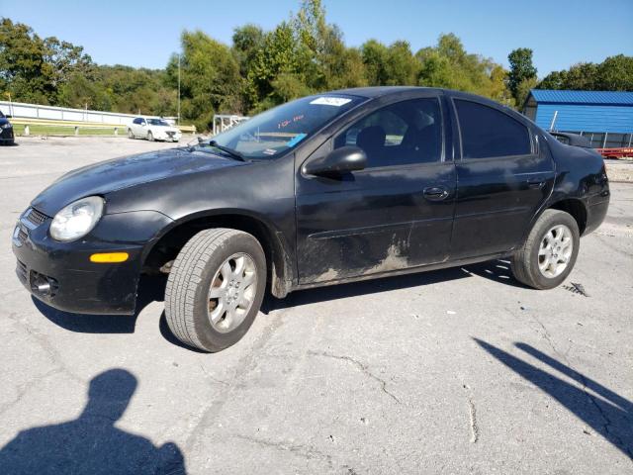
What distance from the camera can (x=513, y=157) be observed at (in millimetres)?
4203

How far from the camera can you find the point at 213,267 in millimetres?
2953

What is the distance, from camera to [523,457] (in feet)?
7.61

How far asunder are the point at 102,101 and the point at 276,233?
68694mm

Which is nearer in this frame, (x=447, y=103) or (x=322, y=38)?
(x=447, y=103)

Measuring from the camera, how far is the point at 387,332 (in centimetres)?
359

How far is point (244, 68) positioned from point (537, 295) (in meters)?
50.8

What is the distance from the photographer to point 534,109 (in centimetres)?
4369

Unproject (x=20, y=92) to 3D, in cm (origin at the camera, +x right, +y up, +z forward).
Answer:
(-3371, 1649, 5762)

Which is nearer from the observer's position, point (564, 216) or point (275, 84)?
point (564, 216)

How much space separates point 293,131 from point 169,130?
2724cm

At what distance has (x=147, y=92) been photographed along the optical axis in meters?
72.6

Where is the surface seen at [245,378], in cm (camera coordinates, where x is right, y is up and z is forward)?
(-40, -80, 288)

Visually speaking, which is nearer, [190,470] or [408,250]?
[190,470]

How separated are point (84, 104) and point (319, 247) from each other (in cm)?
6475

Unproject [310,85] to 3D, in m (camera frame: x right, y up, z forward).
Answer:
(-0.57, 13.54, 45.16)

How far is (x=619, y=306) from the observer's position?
436 centimetres

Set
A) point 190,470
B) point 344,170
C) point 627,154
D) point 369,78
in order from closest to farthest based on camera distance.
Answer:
point 190,470
point 344,170
point 627,154
point 369,78

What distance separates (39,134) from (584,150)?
2849cm

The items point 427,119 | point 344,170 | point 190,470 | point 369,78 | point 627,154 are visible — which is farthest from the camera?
point 369,78

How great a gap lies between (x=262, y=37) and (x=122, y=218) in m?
53.0

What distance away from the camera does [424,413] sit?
8.59 feet

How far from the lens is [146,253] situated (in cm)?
286
